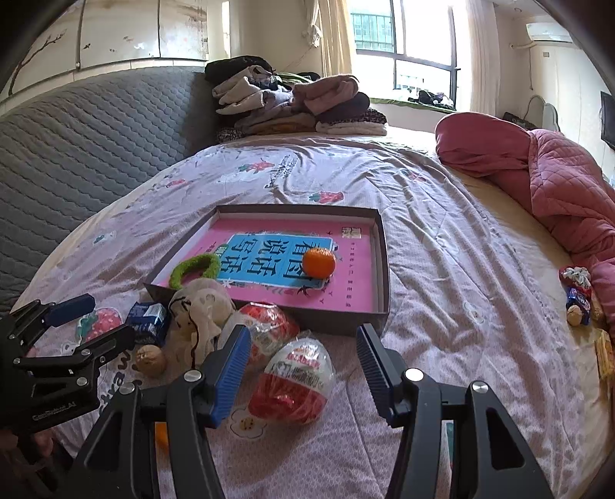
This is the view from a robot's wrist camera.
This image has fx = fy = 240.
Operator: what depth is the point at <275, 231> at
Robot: approx. 38.6 centimeters
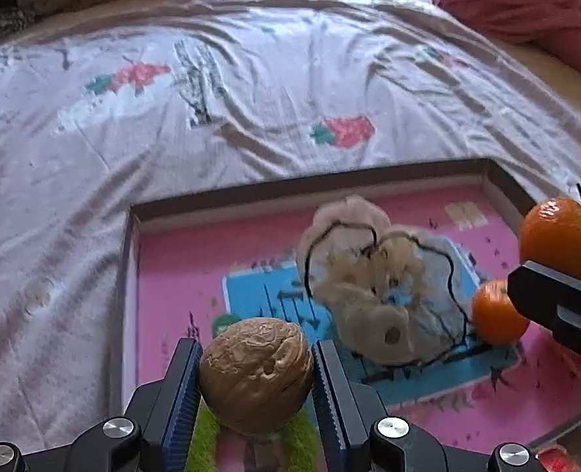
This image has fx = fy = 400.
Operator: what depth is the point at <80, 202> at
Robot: approx. 30.3 centimeters
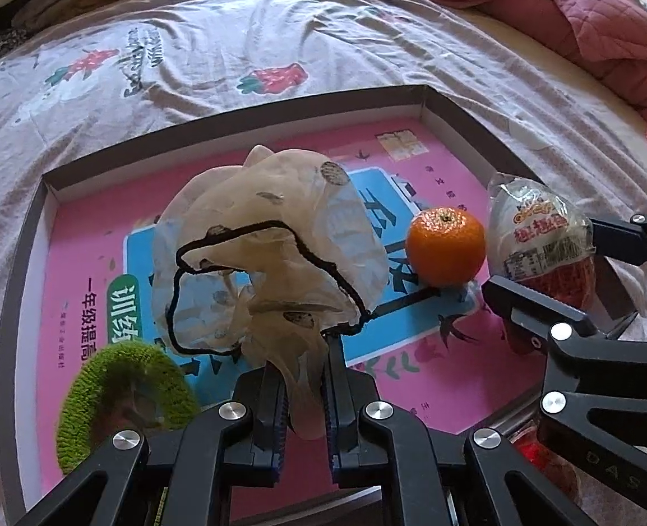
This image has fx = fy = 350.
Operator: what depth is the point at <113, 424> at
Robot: approx. 11.7 centimeters
